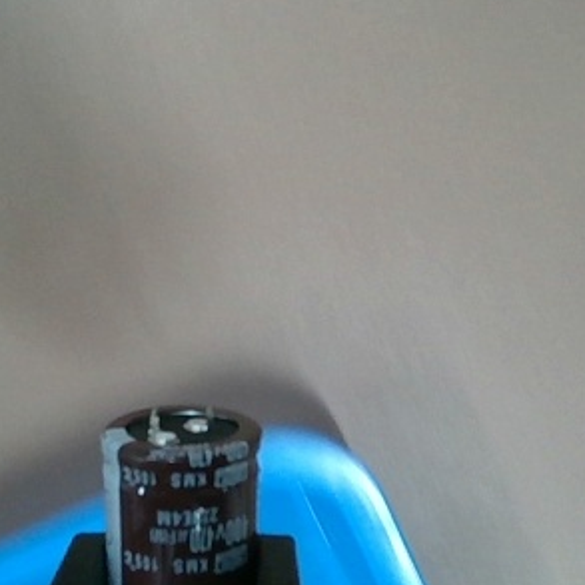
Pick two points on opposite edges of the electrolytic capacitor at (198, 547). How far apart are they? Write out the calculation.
Real size ≈ 2.7 cm
Opposite edges: (108, 547), (254, 547)
Apparent size = 254 − 108 = 146 px
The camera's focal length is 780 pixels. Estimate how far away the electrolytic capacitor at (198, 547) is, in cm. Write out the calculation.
Depth = focal length × real size ÷ apparent size = 780 × 2.7 ÷ 146 = 14.4 cm
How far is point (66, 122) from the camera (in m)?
0.237
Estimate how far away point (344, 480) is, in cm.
23.5
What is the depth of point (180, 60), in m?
0.235
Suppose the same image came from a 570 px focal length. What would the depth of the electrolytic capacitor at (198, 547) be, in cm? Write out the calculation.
Depth = focal length × real size ÷ apparent size = 570 × 2.7 ÷ 146 = 10.5 cm
